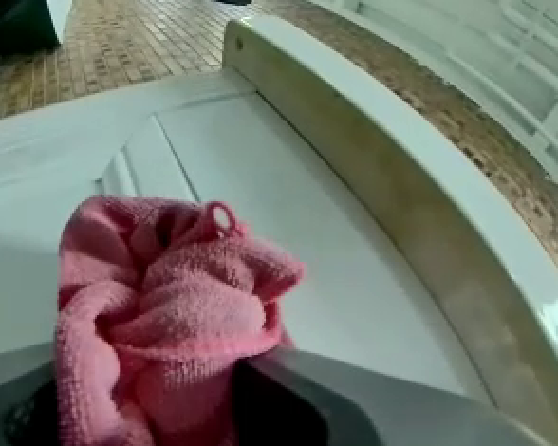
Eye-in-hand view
Taking depth into account, the spot at pixel (213, 217) and the spot at pixel (173, 397) are 2 in apart.
The segment joining the spot at pixel (186, 185) and the spot at pixel (230, 378) has a length of 4 in.
The photo places the spot at pixel (213, 217) at a depth of 4 in.
The distance from the spot at pixel (52, 173) to the spot at pixel (310, 340) is 7 in.
The camera depth at the spot at pixel (310, 340) is 5 in.
The range from the camera to the spot at pixel (52, 173) is 5 in.
Of the spot at pixel (340, 88) and the spot at pixel (173, 397), nearest the camera position is the spot at pixel (173, 397).
The range from the camera to the spot at pixel (230, 378) is 3 in.
